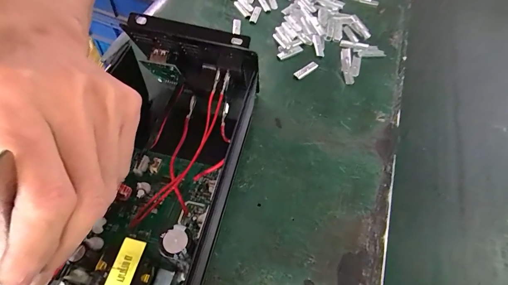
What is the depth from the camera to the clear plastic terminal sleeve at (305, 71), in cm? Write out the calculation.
Opposite edges: (295, 77), (317, 63)
True size across the view ≈ 2.7 cm
Apparent size = √((317 − 295)² + (77 − 63)²) = 26 px
Focal length ≈ 290 px
Depth = focal length × true size / apparent size = 290 × 2.7 / 26 = 30.1 cm
